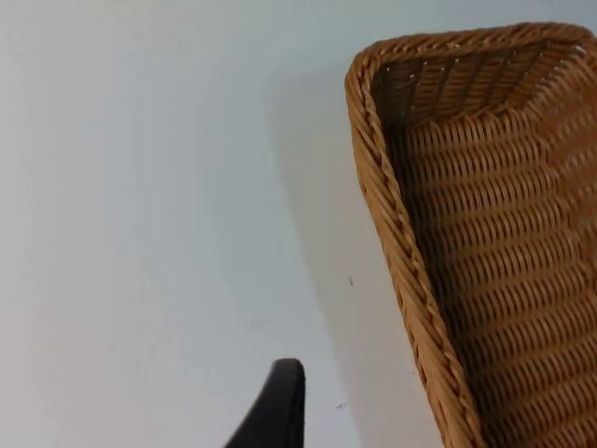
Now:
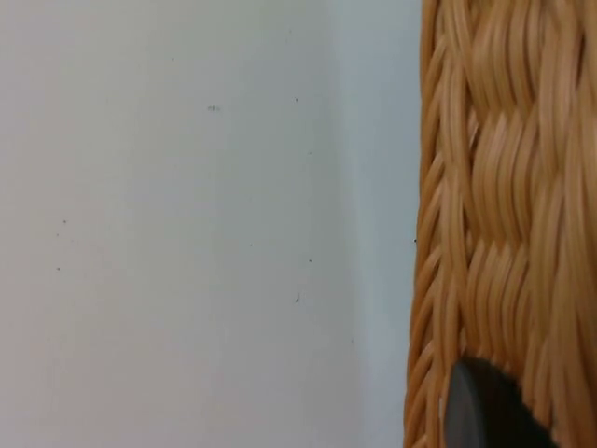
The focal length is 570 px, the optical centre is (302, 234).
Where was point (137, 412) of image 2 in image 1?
out of view
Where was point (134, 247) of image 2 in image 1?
out of view
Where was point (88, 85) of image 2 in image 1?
[238, 413]
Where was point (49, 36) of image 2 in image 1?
[203, 380]
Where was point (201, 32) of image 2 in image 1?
[323, 332]
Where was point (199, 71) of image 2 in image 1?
[327, 368]
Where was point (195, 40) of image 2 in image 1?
[320, 341]
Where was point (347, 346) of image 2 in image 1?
out of view
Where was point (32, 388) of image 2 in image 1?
out of view
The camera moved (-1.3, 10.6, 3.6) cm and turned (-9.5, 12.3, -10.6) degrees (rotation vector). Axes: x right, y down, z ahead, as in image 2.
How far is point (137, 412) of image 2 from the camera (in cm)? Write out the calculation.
In image 1: out of view, so can't triangulate
Estimated depth ≈ 29.1 cm
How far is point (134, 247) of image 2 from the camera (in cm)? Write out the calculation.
In image 1: out of view, so can't triangulate
Estimated depth ≈ 29.3 cm
